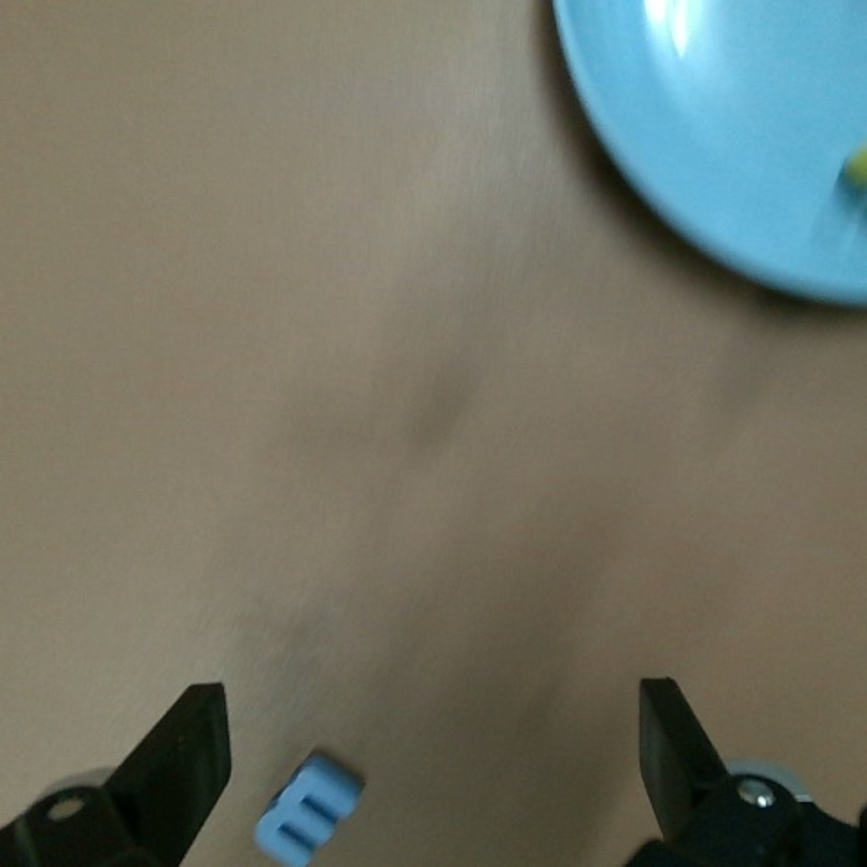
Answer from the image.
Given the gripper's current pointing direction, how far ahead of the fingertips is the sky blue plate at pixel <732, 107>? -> Looks like 70 millimeters.
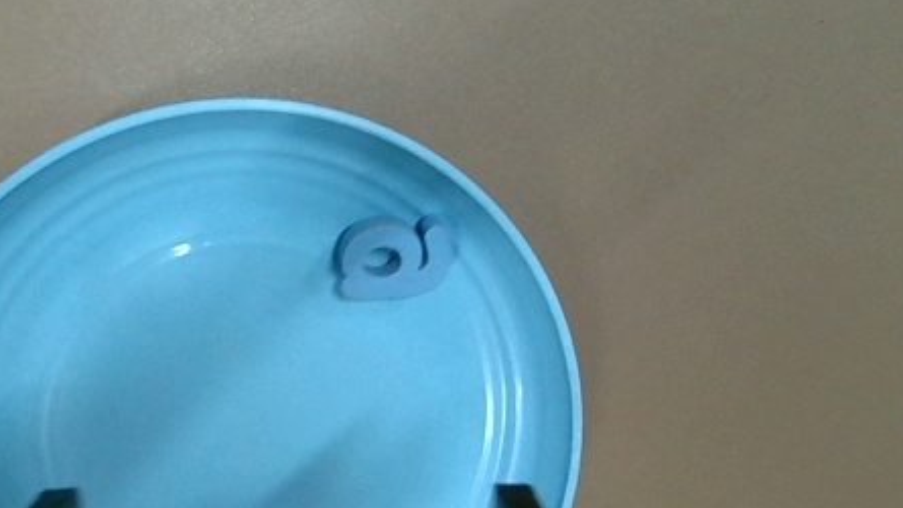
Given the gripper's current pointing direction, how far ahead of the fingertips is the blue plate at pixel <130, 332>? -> Looks like 69 millimeters.
